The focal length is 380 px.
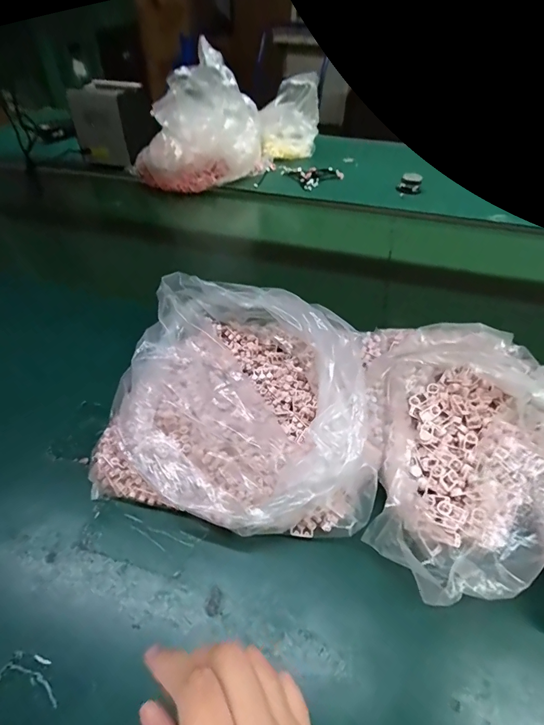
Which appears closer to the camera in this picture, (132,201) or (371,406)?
(371,406)

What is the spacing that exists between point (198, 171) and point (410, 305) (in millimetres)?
532

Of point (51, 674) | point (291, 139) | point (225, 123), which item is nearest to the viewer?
point (51, 674)

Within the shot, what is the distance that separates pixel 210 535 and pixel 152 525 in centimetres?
5.3

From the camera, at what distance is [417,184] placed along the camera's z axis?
79.3 centimetres

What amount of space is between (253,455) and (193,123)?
27.35 inches

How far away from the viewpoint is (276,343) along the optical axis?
46.0cm

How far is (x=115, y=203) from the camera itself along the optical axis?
785 millimetres

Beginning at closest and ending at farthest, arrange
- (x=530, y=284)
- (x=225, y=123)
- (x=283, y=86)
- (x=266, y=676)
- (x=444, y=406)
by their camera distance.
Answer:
(x=266, y=676)
(x=444, y=406)
(x=530, y=284)
(x=225, y=123)
(x=283, y=86)

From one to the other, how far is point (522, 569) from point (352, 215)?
63.9 centimetres

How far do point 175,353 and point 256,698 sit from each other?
0.960 feet

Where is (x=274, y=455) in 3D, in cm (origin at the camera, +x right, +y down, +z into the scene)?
(0.2, 7.6, 31.4)

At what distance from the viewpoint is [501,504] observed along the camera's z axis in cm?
32.5

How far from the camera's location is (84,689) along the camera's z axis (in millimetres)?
269

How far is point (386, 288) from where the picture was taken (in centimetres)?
61.7

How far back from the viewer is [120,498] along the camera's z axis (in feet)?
1.174

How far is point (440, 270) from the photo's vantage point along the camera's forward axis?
1.962 ft

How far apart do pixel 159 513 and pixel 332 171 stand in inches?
31.81

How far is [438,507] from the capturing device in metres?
0.332

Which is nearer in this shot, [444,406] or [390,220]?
[444,406]

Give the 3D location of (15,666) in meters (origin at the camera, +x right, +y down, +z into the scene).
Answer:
(-0.183, 0.217, 0.274)

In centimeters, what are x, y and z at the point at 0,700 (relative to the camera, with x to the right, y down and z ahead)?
(-18.4, 22.9, 26.0)

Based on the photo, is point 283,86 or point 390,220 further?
point 283,86
